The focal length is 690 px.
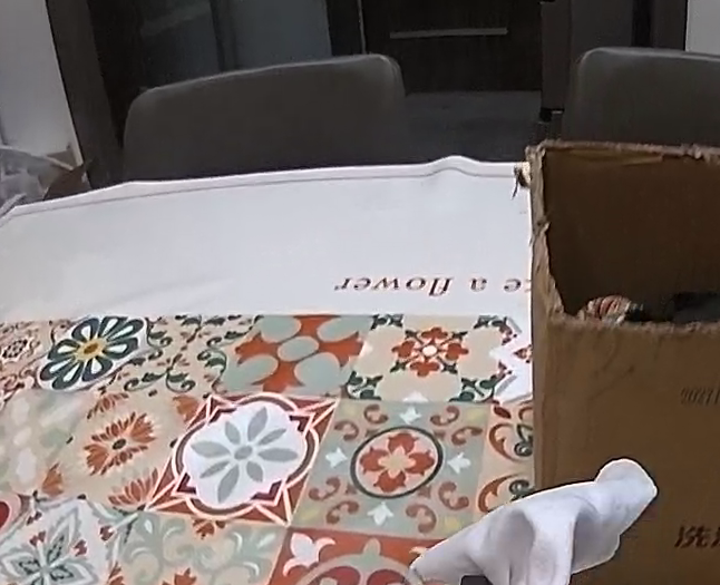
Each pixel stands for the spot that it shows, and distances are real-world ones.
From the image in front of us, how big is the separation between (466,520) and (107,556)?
0.198 metres

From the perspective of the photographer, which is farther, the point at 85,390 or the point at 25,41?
the point at 25,41

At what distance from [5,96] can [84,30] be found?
329mm

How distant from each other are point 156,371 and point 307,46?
4.553 ft

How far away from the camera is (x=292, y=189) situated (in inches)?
29.13

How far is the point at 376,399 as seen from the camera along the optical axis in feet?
1.353

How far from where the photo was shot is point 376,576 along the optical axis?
300 millimetres

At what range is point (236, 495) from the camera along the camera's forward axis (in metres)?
0.363

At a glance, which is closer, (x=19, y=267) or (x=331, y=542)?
(x=331, y=542)

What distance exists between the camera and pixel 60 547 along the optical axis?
351 millimetres

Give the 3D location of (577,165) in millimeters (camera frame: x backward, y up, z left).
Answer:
(-304, 61, -98)

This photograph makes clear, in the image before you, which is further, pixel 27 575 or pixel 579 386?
pixel 27 575

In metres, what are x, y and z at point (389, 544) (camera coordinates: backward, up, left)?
(-0.316, -0.121, -0.012)

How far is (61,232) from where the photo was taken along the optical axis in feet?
2.588

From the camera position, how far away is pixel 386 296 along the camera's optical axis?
514mm

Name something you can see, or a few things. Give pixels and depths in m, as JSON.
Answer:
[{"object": "white cloth", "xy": [555, 558], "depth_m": 0.101}]

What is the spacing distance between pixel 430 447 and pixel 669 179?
0.190 meters

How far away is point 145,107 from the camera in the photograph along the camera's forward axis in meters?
0.844
